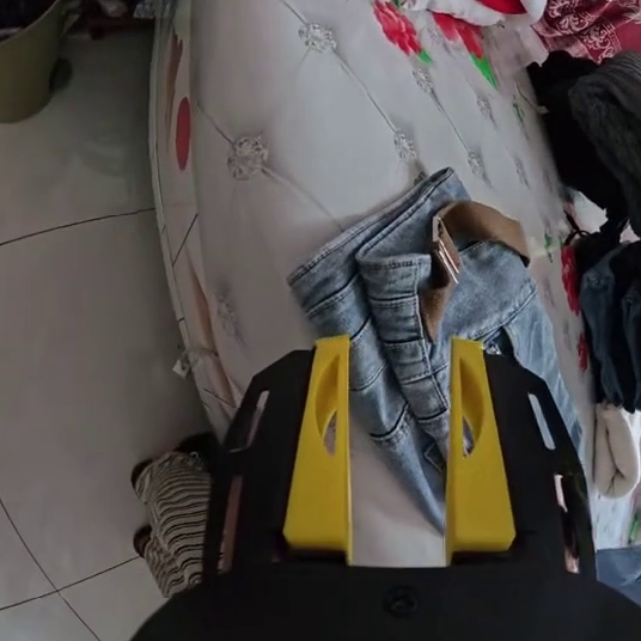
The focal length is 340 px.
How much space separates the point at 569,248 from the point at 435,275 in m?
0.568

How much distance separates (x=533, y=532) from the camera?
51mm

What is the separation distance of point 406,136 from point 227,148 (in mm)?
165

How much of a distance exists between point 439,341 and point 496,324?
0.071m

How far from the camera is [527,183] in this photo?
465 millimetres

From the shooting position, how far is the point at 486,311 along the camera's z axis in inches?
10.00

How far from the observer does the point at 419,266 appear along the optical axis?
206mm

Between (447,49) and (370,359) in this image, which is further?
(447,49)

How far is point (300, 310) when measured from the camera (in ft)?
0.725

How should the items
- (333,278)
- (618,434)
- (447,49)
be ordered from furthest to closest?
(618,434), (447,49), (333,278)

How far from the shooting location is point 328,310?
206mm

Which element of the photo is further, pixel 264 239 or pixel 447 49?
pixel 447 49

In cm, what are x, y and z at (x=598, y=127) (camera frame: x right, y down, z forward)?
(49.6, -38.9, 43.0)

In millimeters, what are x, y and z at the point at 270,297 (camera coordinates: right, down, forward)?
(-34, -16, 235)

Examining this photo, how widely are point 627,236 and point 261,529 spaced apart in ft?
3.254

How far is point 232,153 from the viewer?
0.775 ft

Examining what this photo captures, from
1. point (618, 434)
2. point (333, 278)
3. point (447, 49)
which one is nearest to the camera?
point (333, 278)

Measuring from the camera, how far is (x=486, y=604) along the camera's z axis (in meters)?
0.038

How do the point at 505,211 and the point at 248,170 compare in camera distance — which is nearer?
the point at 248,170

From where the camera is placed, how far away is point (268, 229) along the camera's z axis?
22.9 centimetres

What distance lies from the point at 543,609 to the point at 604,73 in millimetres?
781

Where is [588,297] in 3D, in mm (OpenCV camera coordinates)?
(561, -59, 559)
